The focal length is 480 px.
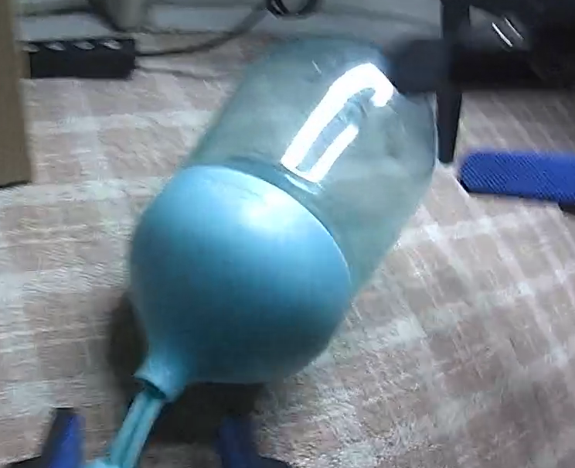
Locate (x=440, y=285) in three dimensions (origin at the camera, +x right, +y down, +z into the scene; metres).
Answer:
(0.071, 0.021, 0.209)

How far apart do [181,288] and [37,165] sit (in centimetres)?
10.7

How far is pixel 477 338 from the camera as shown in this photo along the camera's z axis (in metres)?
0.200

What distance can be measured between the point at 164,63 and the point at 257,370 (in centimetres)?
18.2

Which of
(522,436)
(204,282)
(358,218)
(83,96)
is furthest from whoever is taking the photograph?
(83,96)

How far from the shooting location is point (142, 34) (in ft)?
0.815

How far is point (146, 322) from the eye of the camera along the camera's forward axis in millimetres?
115

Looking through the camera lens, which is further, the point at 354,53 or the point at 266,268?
the point at 354,53

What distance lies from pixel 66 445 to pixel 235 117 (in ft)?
0.318

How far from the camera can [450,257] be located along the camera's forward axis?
22.3 centimetres

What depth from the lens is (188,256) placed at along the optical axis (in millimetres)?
108

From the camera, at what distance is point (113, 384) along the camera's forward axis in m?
0.134

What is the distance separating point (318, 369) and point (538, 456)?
119 millimetres

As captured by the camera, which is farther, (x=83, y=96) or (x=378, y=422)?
(x=83, y=96)

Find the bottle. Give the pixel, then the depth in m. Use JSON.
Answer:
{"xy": [261, 237], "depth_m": 0.110}

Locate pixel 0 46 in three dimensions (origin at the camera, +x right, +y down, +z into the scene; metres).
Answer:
(-0.095, -0.070, 0.136)

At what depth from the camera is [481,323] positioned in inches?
8.13

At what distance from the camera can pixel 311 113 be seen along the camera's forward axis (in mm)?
129
